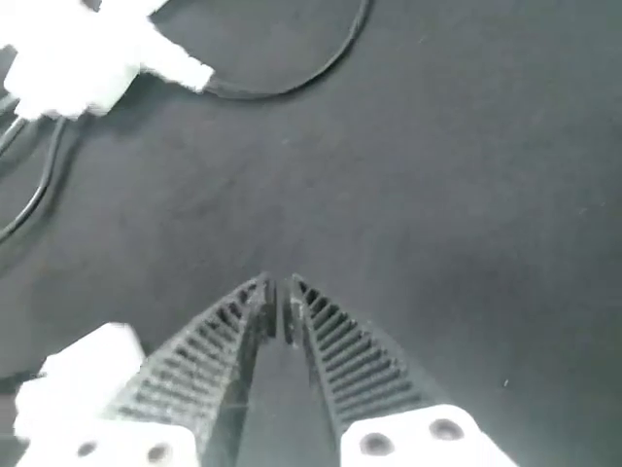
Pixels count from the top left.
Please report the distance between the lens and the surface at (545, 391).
7.6 in

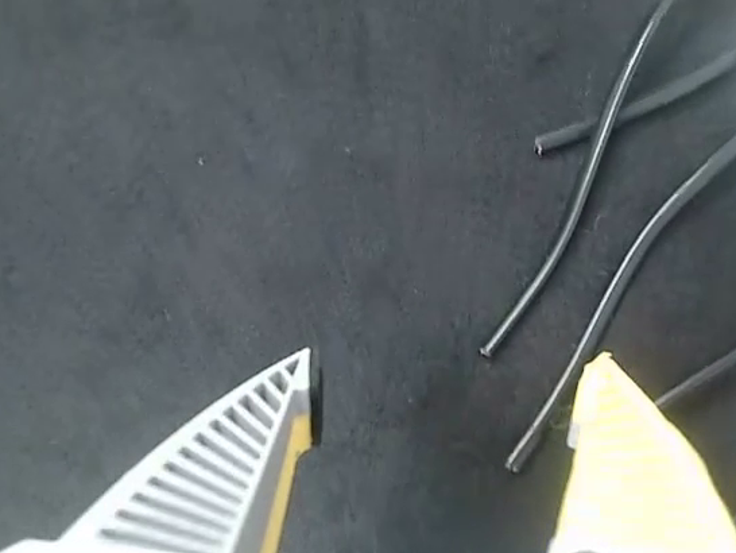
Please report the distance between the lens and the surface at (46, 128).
7.6 in

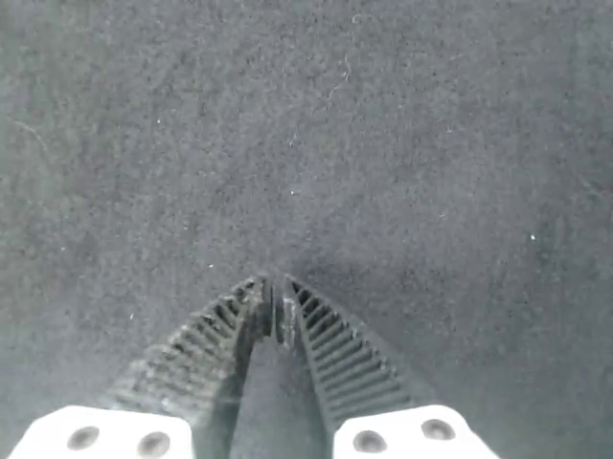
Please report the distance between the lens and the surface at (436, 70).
5.5 in

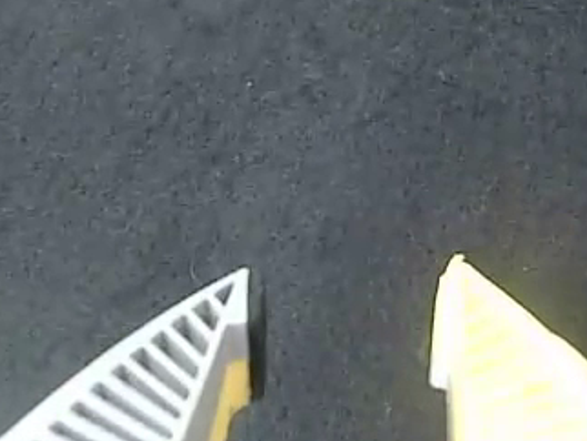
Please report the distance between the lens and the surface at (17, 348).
7.4 in

